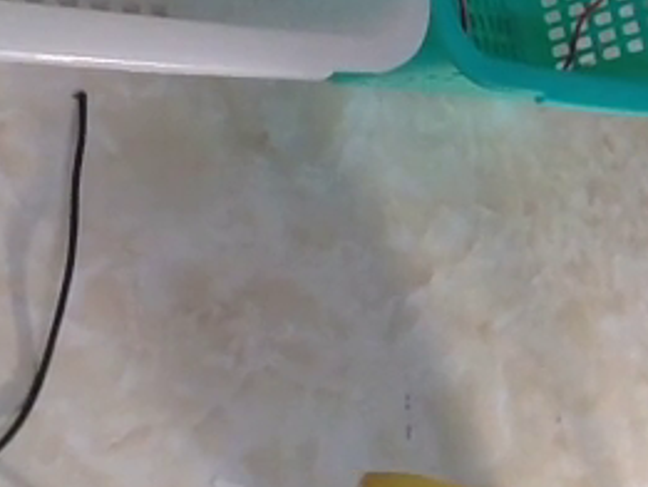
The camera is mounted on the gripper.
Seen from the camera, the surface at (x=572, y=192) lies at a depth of 62.8 centimetres.
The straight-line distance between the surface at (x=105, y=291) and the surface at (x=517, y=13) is 35.0 centimetres.
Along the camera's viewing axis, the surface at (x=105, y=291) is 37.8 centimetres out.
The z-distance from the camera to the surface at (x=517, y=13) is 61.6 centimetres.
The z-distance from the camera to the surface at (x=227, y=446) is 40.7 centimetres.
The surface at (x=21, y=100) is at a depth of 36.6 centimetres.
